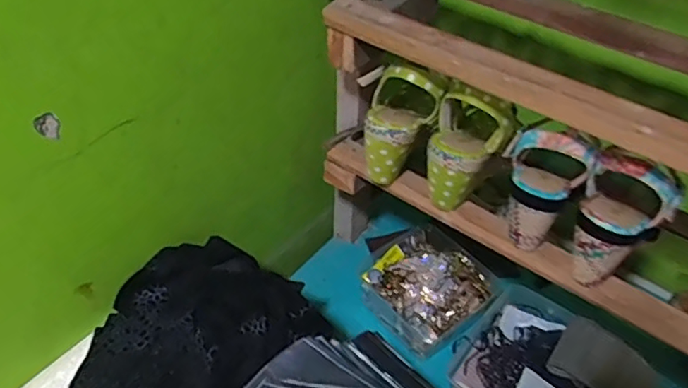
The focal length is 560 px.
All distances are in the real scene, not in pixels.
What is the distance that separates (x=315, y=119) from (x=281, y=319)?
1.036ft

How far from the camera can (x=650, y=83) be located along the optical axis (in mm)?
731

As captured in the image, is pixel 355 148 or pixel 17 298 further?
pixel 355 148

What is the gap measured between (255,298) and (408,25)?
13.16 inches

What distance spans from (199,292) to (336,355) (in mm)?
165

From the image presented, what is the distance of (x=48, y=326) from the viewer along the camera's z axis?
0.593m

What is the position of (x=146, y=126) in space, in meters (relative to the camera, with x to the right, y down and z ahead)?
(-0.198, -0.068, 0.567)

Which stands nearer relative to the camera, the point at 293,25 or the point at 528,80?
the point at 528,80

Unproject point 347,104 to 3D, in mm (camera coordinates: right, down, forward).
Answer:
(5, -122, 758)

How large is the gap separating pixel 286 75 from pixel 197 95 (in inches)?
5.57

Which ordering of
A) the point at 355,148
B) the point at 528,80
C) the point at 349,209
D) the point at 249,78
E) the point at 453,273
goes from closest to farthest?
1. the point at 528,80
2. the point at 249,78
3. the point at 355,148
4. the point at 453,273
5. the point at 349,209

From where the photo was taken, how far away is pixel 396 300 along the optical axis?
2.573 feet

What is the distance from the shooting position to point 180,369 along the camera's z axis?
23.75 inches

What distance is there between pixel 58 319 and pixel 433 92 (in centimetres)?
46.6

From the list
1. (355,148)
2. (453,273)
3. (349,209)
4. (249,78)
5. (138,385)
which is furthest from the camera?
(349,209)

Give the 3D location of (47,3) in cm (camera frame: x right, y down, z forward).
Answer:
(-22.7, -14.6, 43.1)

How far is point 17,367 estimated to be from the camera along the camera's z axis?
578 mm

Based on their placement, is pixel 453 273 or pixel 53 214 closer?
pixel 53 214

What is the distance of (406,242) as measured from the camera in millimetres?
860

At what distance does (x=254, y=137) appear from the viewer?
2.385ft

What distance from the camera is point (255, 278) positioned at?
65.2 centimetres

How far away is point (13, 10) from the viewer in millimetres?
414

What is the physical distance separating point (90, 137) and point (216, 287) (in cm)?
21.3
